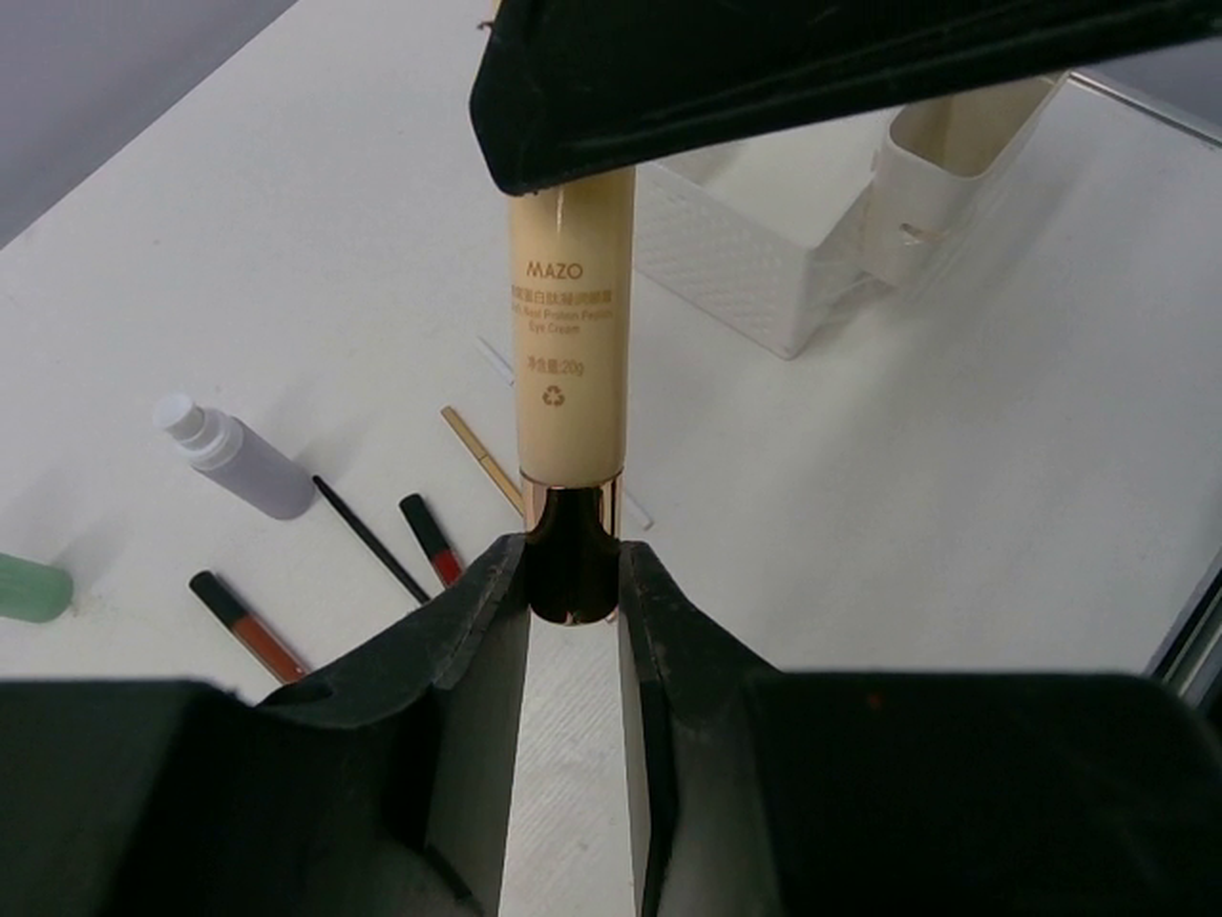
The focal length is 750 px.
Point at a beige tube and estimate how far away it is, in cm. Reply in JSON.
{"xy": [569, 230], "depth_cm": 10.5}
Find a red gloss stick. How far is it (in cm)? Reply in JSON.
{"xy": [440, 553], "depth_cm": 38.7}
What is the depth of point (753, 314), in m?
0.395
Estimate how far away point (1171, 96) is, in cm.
47.4
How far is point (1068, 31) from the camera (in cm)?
5.7
